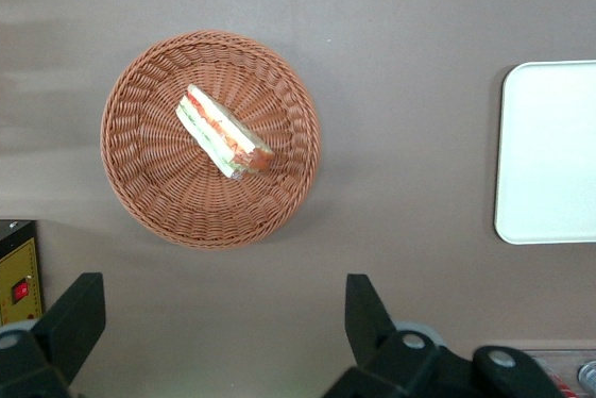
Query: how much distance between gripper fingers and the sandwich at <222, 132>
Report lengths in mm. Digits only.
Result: 342
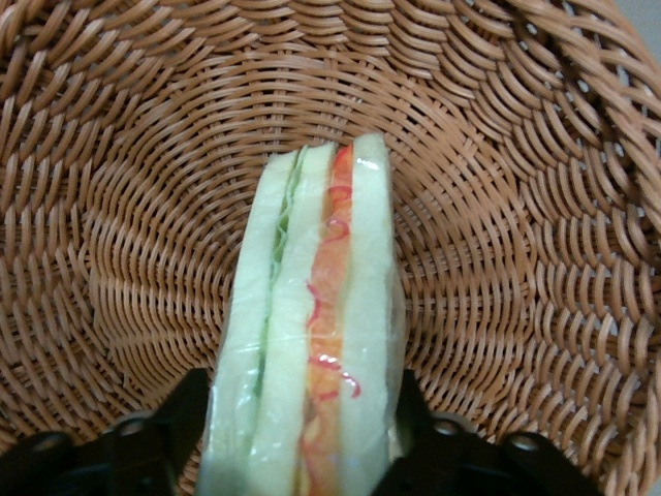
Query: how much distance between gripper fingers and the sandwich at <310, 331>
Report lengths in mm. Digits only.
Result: 66
